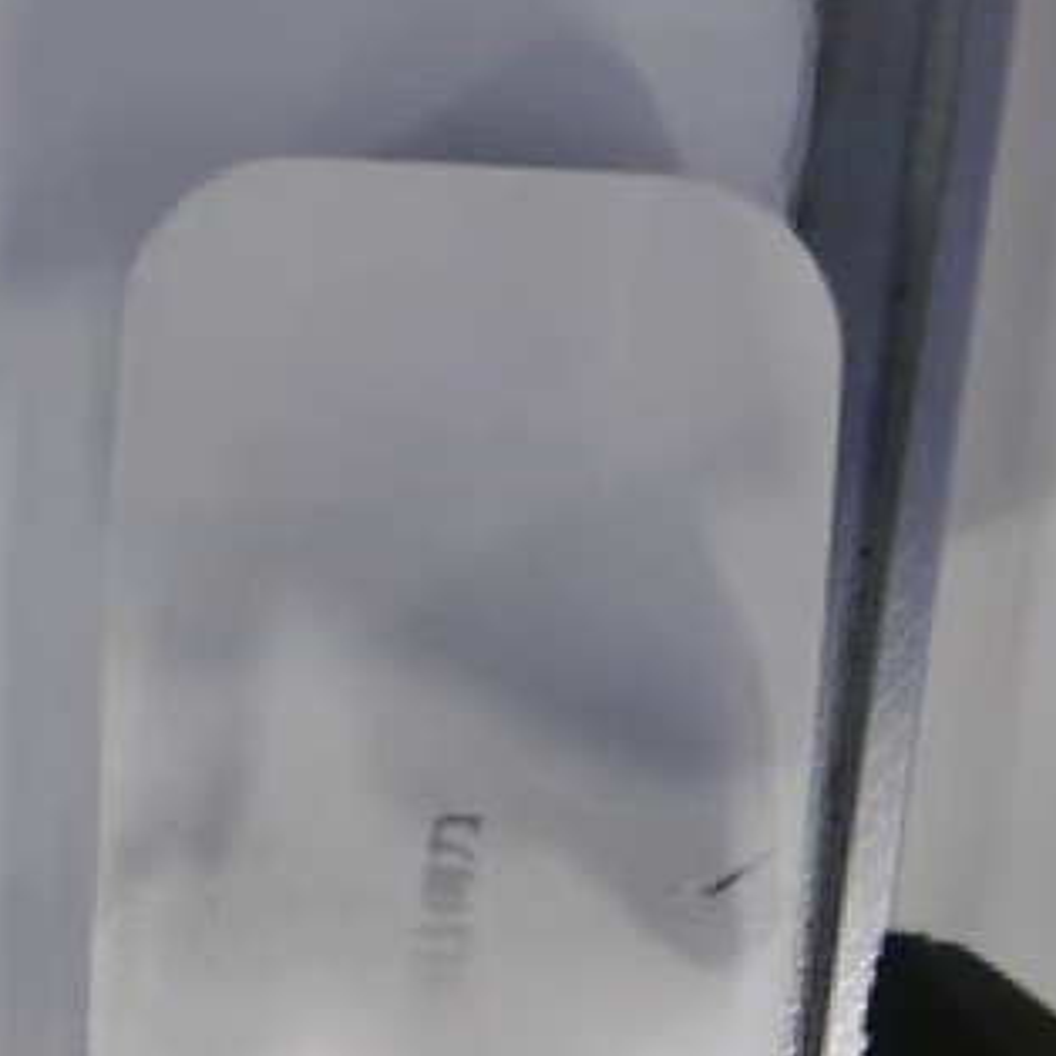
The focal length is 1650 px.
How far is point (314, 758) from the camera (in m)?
0.142
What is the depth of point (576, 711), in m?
0.141
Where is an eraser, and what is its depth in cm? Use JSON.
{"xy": [465, 734], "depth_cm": 14.1}
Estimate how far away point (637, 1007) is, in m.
0.144
